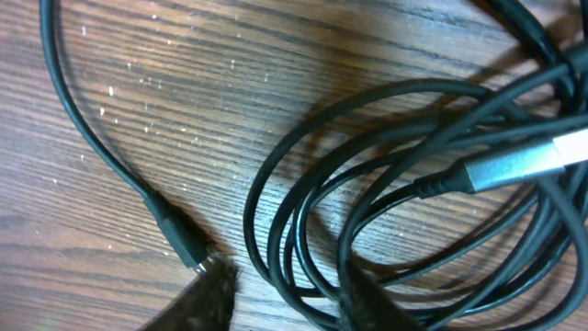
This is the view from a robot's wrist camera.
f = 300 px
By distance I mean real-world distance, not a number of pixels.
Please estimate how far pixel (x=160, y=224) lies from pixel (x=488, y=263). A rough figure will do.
About 14 centimetres
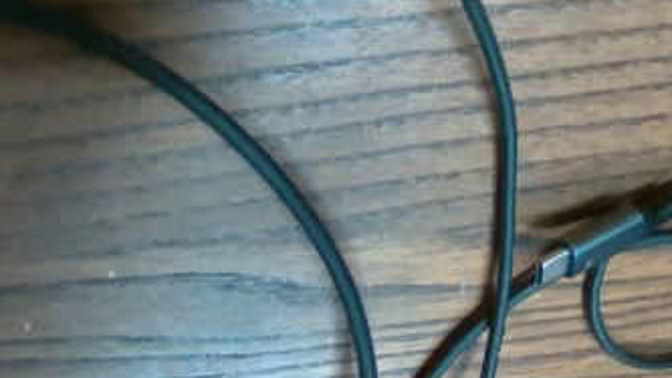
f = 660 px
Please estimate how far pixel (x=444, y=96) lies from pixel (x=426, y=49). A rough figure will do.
About 1 centimetre
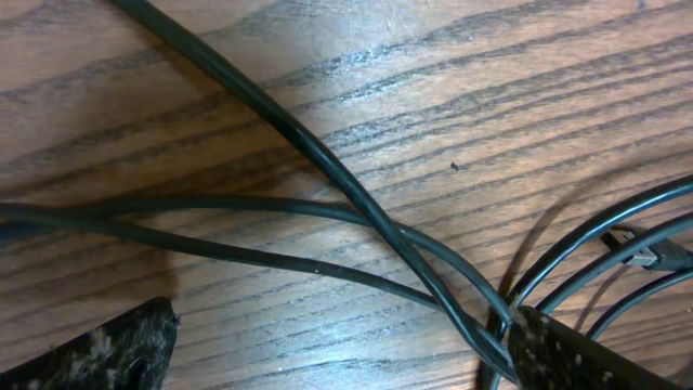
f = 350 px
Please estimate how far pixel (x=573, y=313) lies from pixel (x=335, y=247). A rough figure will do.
About 10 centimetres
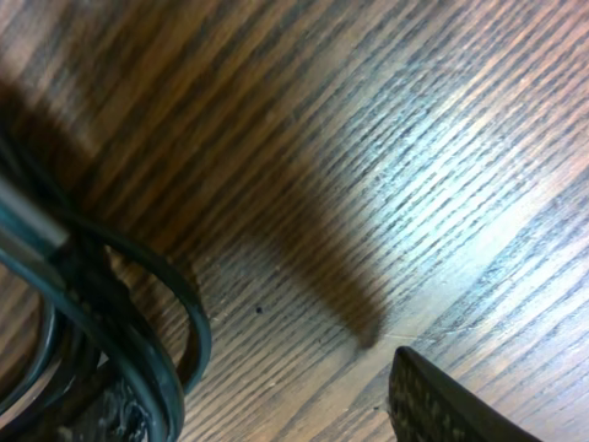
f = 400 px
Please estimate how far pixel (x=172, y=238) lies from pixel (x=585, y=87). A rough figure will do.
About 9 centimetres
